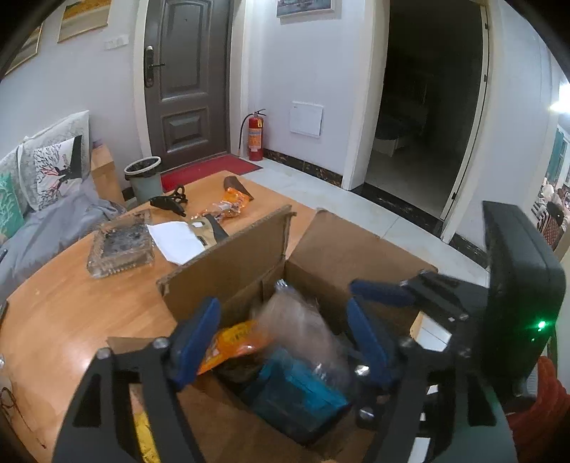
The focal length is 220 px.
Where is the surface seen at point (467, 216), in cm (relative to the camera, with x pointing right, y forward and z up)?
(126.2, 110.2, 17.0)

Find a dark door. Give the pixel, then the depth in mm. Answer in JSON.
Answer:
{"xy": [184, 78], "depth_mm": 1433}

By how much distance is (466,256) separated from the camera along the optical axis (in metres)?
1.171

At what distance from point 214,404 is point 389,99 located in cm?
331.4

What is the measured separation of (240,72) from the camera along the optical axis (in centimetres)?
161.0

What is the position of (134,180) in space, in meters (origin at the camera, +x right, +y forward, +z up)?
(-1.000, 1.170, 0.406)

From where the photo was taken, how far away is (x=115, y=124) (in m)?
1.071

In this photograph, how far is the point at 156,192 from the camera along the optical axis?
4.399 ft

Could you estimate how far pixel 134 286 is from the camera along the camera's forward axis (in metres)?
0.327

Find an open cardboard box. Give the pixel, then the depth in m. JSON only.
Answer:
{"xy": [228, 270], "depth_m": 0.172}

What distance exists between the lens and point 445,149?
2290 mm

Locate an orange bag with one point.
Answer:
[234, 342]

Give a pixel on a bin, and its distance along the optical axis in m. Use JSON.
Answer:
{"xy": [143, 176], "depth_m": 1.174}

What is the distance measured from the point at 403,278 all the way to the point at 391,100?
10.277ft

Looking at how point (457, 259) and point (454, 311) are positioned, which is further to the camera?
point (457, 259)

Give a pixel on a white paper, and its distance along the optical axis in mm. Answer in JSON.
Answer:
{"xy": [176, 240], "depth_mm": 303}

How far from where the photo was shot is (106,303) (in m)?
0.287

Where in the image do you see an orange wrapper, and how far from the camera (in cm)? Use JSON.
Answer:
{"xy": [228, 206], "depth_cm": 51.0}

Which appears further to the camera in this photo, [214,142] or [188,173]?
[214,142]

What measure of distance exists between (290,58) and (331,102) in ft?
1.923

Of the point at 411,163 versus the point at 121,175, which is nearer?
the point at 121,175

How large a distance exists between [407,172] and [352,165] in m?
1.150

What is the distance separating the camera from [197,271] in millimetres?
143
